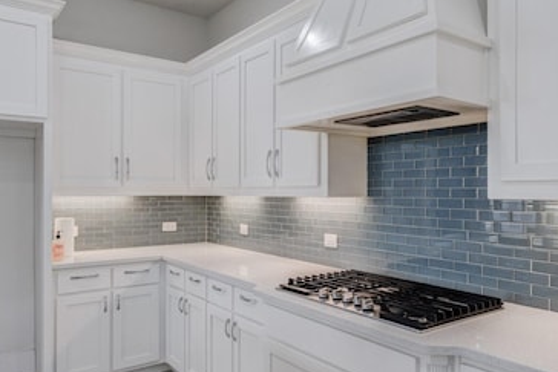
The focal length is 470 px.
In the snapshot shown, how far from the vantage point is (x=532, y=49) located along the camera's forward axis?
1.59 meters

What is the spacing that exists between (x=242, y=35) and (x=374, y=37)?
5.14 ft

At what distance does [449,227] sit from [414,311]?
0.64m

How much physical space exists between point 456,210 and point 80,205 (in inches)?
117

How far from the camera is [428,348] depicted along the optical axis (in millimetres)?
1530

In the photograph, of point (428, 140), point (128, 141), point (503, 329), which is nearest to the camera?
point (503, 329)

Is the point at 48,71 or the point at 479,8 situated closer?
the point at 479,8

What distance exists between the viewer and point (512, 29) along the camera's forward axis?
1.65 metres

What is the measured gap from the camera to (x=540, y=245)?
1882mm

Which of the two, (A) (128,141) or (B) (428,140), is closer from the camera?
(B) (428,140)

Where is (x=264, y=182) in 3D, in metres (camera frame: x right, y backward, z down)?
(-0.08, -3.10, -0.02)

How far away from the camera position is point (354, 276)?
2.62 meters

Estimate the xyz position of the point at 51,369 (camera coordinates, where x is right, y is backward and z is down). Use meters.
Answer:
(-1.49, -3.35, 1.22)

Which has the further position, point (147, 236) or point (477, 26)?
point (147, 236)

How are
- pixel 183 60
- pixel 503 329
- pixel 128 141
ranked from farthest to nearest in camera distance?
pixel 183 60
pixel 128 141
pixel 503 329

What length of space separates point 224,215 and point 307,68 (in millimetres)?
2314

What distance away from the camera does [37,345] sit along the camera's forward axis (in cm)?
380

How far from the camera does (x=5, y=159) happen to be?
3790mm

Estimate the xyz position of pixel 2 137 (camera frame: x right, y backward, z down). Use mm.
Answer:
(-2037, -3774, -368)

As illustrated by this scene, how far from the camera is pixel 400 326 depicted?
171 cm

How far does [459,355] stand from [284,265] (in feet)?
5.77

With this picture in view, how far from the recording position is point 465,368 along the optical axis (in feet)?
4.97

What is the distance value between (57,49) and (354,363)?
304 centimetres
